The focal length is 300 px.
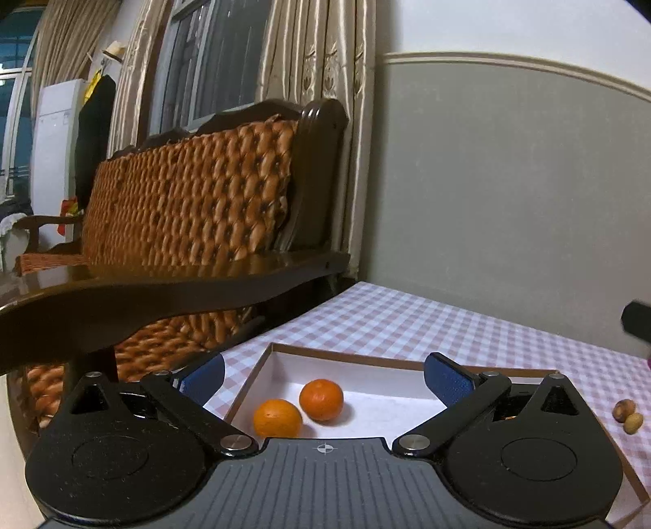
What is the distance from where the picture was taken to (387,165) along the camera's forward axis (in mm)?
632

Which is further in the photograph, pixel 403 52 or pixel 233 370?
pixel 403 52

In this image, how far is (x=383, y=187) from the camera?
64.8 centimetres

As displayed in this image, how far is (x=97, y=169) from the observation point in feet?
4.13

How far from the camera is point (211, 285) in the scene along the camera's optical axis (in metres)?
0.36

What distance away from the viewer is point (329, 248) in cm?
66.6

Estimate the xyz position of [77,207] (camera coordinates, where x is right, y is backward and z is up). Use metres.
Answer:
(-1.647, -1.474, 0.482)

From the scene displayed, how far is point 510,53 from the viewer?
412 mm

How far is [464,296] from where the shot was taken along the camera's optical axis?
590 mm

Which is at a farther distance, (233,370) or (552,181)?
(552,181)

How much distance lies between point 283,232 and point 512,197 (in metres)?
0.45

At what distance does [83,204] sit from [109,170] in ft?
1.68

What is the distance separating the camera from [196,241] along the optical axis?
2.159ft

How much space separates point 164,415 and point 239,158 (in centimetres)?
64.5

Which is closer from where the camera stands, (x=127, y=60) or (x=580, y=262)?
(x=580, y=262)

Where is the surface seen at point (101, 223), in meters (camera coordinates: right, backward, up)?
(-1.016, -1.090, 0.258)

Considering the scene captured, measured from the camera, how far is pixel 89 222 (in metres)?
1.21

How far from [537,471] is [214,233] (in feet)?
2.19

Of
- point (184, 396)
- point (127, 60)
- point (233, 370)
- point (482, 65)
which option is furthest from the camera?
point (127, 60)

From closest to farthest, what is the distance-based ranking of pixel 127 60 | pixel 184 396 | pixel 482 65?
pixel 184 396 < pixel 482 65 < pixel 127 60

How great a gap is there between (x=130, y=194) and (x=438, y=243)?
1.06m

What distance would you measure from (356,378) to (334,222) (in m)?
0.43

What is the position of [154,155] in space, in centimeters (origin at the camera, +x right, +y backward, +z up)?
(-60.2, -87.9, 43.9)
